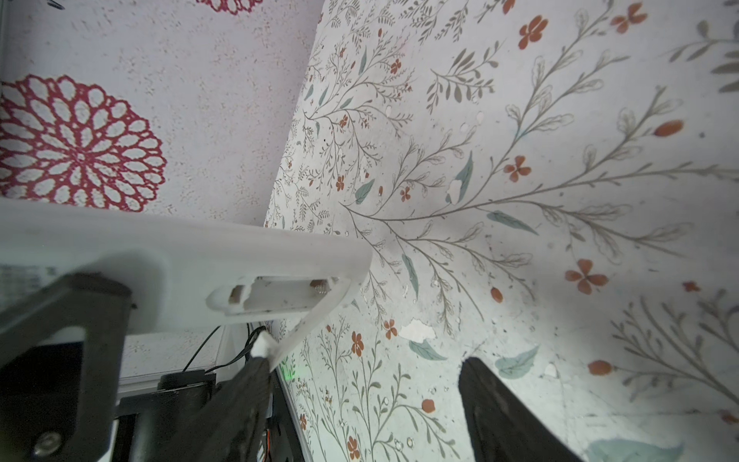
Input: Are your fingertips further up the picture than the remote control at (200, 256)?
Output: No.
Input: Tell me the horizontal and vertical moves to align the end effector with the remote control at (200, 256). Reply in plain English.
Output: The horizontal and vertical correction to target the remote control at (200, 256) is 6.0 centimetres to the left and 3.5 centimetres up.
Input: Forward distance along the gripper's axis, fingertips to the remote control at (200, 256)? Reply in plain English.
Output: Moving straight along its axis, the tool tip reaches the level of the remote control at (200, 256) after 1.9 centimetres.
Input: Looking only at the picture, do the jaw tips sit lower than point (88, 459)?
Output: No.
